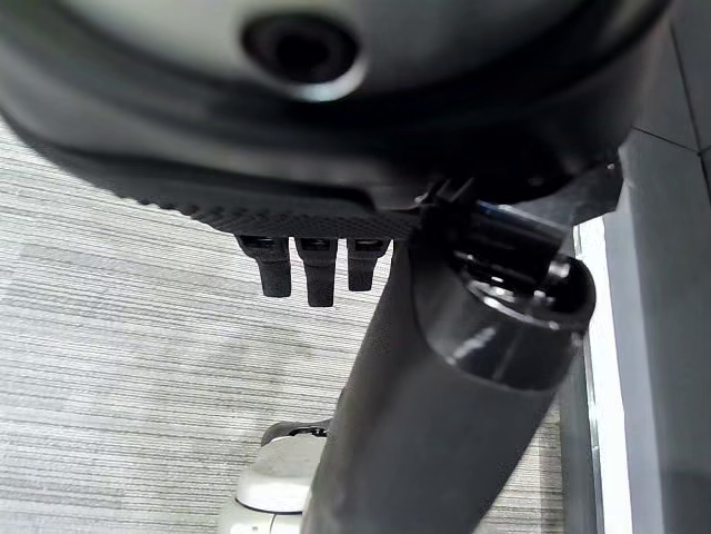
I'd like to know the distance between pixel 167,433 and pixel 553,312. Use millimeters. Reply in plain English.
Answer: The vector from pixel 167,433 to pixel 553,312 has a length of 640 mm.
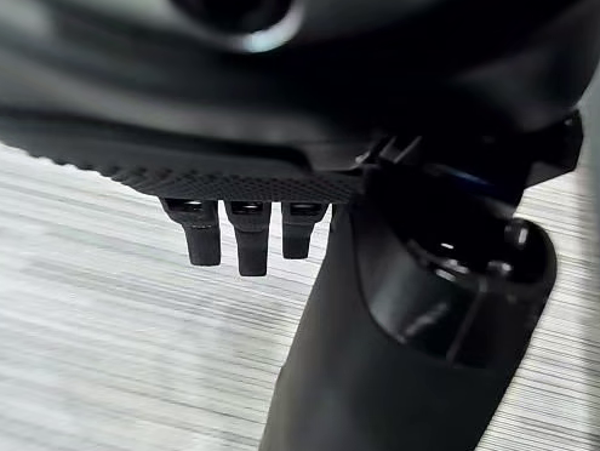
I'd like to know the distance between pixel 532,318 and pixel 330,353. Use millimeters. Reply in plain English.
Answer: The vector from pixel 532,318 to pixel 330,353 has a length of 45 mm.
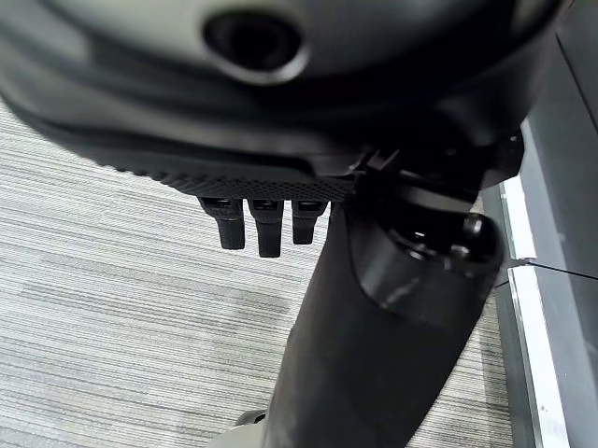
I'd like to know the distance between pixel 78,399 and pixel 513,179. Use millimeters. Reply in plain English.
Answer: The vector from pixel 78,399 to pixel 513,179 has a length of 1049 mm.
